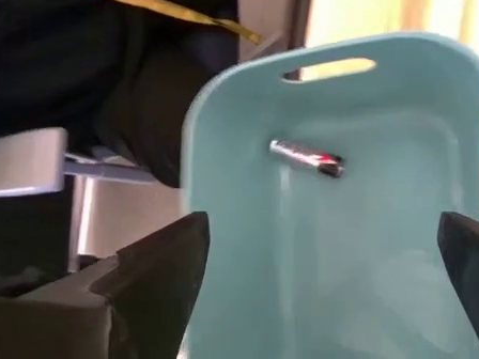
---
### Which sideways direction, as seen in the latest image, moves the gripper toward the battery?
right

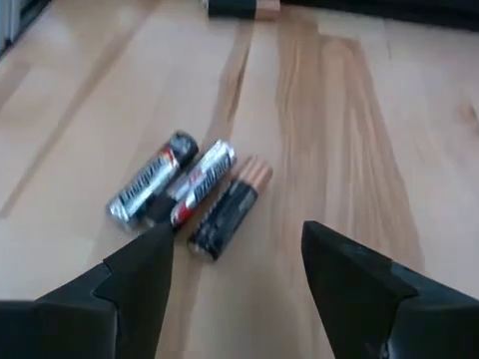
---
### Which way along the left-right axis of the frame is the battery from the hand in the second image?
left

